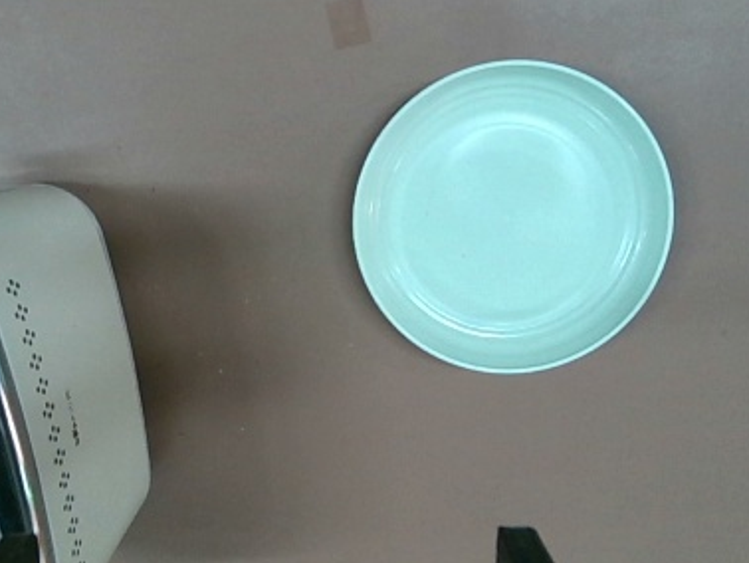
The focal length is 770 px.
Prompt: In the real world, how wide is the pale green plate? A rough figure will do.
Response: Best guess: 204 millimeters.

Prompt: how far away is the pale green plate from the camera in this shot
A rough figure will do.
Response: The camera is 498 millimeters from the pale green plate.

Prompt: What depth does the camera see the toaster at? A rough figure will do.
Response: Roughly 407 millimeters.

